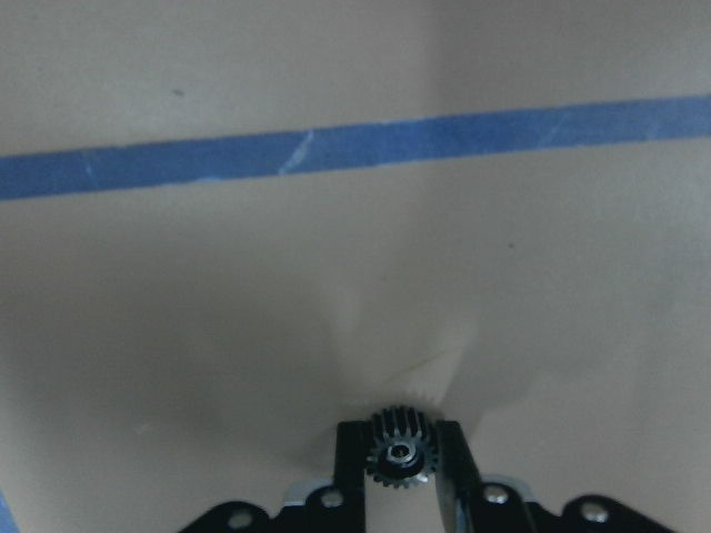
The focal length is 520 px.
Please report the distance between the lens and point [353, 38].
About 0.114 m.

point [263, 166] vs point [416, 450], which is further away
Point [416, 450].

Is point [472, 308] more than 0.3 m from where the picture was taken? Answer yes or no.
No.

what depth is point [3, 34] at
About 0.108 m.

